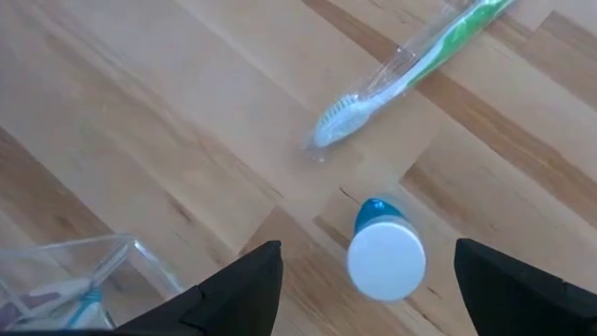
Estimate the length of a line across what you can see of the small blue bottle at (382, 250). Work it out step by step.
Physical span ≈ 2.1 cm
Edges: (351, 242), (426, 261)
Apparent span = √((426 − 351)² + (261 − 242)²) = 77 px
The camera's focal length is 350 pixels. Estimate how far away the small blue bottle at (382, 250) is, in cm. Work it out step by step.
Depth = focal length × physical span / apparent span = 350 × 2.1 / 77 = 9.5 cm
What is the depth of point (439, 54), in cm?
16.8
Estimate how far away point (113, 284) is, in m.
0.22
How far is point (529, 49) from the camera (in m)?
0.17
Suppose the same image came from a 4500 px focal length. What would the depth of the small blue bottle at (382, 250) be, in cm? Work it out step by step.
Depth = focal length × physical span / apparent span = 4500 × 2.1 / 77 = 122.7 cm
